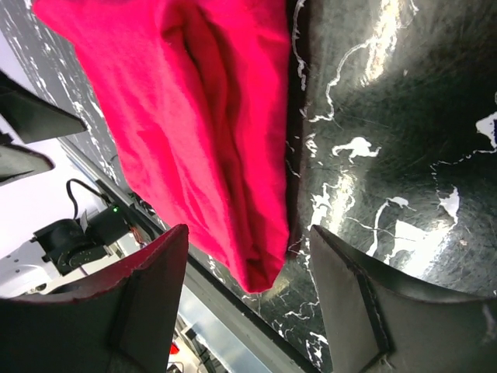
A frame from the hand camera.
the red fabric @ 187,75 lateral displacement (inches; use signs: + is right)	-1.0
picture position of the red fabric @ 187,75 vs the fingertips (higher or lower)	higher
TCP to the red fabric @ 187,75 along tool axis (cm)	4.1
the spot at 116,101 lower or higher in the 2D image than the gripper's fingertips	higher
